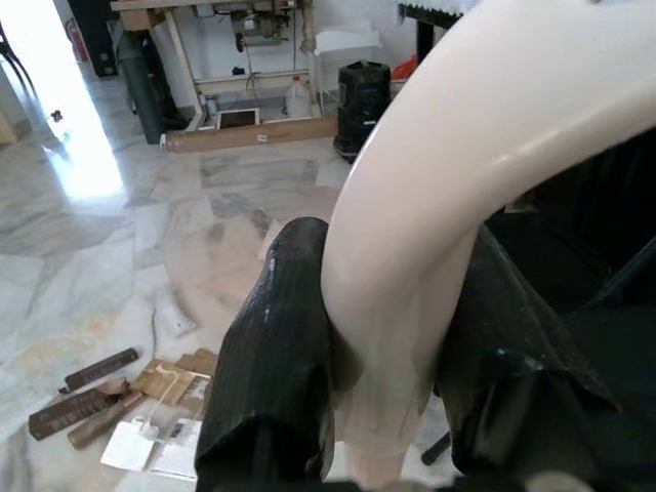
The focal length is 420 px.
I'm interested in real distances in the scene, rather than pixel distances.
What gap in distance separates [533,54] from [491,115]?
0.011 meters

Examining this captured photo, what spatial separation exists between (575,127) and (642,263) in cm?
67.6

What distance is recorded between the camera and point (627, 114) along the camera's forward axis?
0.064 m

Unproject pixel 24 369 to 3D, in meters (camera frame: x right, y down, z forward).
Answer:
(-0.793, 0.339, 1.085)

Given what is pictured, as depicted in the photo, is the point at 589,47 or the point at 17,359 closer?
the point at 589,47

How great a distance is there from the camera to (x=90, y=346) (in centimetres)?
113.1

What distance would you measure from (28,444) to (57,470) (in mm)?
116

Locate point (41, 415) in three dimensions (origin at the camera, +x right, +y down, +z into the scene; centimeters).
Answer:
(-64.1, 39.5, 93.1)

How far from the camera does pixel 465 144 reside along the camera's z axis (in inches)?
3.07

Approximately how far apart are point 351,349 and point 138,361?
116.4 cm

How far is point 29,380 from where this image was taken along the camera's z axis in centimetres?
105.2

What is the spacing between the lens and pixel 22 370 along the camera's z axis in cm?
108.2

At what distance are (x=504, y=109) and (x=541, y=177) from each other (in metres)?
0.017

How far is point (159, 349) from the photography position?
3.627 ft

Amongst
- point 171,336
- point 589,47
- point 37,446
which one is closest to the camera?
point 589,47

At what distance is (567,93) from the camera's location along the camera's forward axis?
2.59 inches

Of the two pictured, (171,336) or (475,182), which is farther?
(171,336)

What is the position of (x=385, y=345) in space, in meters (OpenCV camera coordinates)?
(0.009, 0.017, 0.066)

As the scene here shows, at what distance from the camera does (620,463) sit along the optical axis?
75mm

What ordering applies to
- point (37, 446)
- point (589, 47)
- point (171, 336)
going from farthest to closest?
point (171, 336), point (37, 446), point (589, 47)

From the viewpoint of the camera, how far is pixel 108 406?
0.954m

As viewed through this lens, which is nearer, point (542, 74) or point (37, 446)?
point (542, 74)
